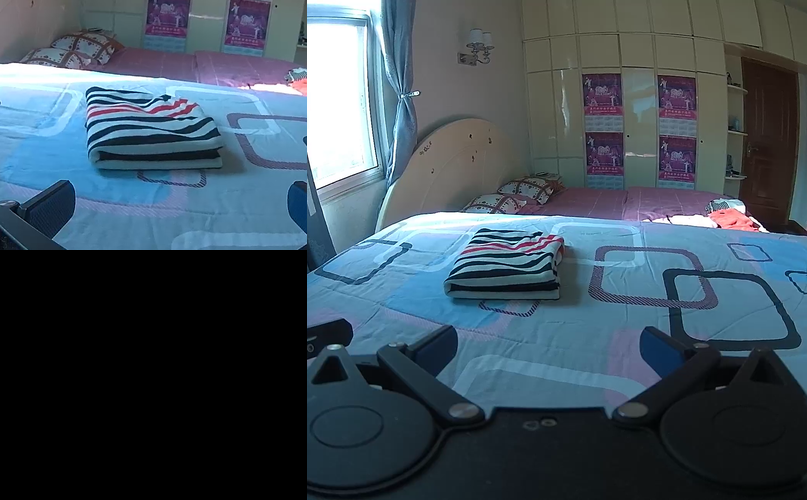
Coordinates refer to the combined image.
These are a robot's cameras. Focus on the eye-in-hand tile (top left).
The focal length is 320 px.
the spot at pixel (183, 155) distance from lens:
61cm.
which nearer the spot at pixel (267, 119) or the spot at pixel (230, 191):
The spot at pixel (230, 191).
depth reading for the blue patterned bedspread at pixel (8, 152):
61cm.
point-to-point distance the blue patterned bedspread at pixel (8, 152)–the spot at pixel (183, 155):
35cm.
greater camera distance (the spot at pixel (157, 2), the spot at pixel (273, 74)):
The spot at pixel (157, 2).
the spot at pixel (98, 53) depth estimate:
215cm.
